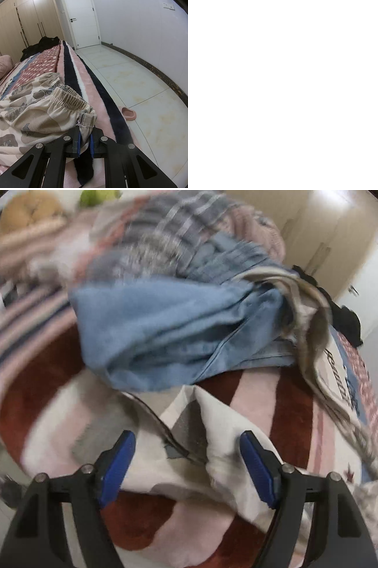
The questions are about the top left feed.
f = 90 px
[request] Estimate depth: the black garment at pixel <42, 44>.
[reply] Estimated at 30.9in.
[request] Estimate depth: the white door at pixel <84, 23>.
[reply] Estimated at 78.5in.
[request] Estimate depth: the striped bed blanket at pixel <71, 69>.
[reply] Estimated at 11.3in.
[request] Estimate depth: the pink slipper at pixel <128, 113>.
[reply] Estimated at 26.7in.
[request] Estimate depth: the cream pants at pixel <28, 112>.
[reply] Estimated at 4.5in.
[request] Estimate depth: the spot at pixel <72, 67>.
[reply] Estimated at 12.0in.
